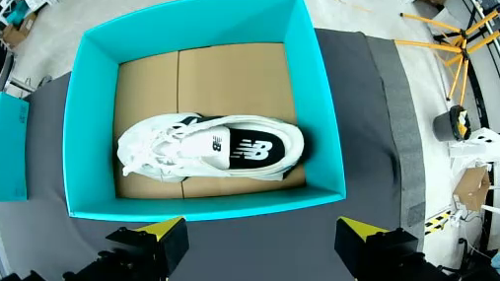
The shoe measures 73 mm across.
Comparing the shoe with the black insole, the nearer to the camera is the shoe.
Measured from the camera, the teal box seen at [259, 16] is 294 mm away.
